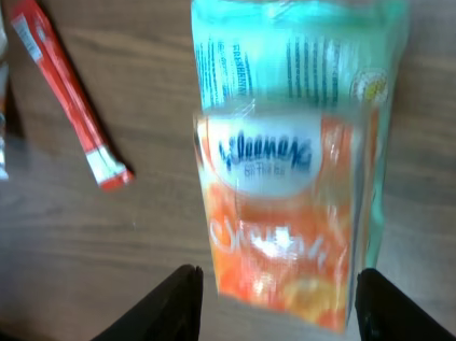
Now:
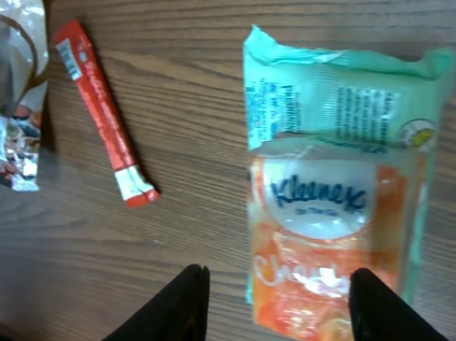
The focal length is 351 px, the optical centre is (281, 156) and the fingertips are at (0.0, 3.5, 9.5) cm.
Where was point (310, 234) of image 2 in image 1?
[260, 194]
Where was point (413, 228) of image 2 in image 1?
[366, 183]
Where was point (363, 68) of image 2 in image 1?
[311, 18]
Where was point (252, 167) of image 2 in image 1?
[199, 129]
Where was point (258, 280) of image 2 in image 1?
[215, 246]
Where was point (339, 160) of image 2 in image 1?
[284, 115]
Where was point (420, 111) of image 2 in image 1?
[371, 62]
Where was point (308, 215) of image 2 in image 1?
[257, 175]
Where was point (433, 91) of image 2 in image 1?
[384, 39]
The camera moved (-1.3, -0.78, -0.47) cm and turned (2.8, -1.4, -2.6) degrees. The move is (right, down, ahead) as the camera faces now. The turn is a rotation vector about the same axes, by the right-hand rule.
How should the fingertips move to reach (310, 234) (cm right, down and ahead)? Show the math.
In image 1: (260, 194)
Lens distortion: small
Without the rotation = (260, 194) rotated by (-2.8, 1.4, 2.6) degrees = (266, 211)
Disparity in x = 266 - 310 = -44 px
Pixels from centre = 266 - 281 = -15 px
Depth = (focal length * move right - pixels from centre * move ahead) / disparity = (351 * (-1.3) - (-15) * (-0.47)) / (-44) = (-456.3 - 7.05) / (-44) = -463.35 / (-44) = 10.5 cm
Right of the camera = (x - centre x) * depth / focal length = (310 - 281) * 10.5 / 351 = 0.9 cm
Down from the camera = (y - centre y) * depth / focal length = (234 - 156) * 10.5 / 351 = 2.3 cm
Offset = (right, down, depth) - fingertips = (0.9, 2.3, 10.5) - (0.0, 3.5, 9.5) = (0.9, -1.2, 1.0) cm
Would the fingertips close on that exact spot? maybe
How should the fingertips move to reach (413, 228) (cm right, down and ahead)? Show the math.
In image 1: (366, 183)
Lens distortion: small
Without the rotation = (366, 183) rotated by (-2.8, 1.4, 2.6) degrees = (374, 205)
Disparity in x = 374 - 413 = -39 px
Pixels from centre = 374 - 281 = 93 px
Depth = (focal length * move right - pixels from centre * move ahead) / disparity = (351 * (-1.3) - 93 * (-0.47)) / (-39) = (-456.3 - (-43.71)) / (-39) = -412.59 / (-39) = 10.6 cm
Right of the camera = (x - centre x) * depth / focal length = (413 - 281) * 10.6 / 351 = 4.0 cm
Down from the camera = (y - centre y) * depth / focal length = (228 - 156) * 10.6 / 351 = 2.2 cm
Offset = (right, down, depth) - fingertips = (4.0, 2.2, 10.6) - (0.0, 3.5, 9.5) = (4.0, -1.3, 1.1) cm
Would the fingertips close on that exact spot? no
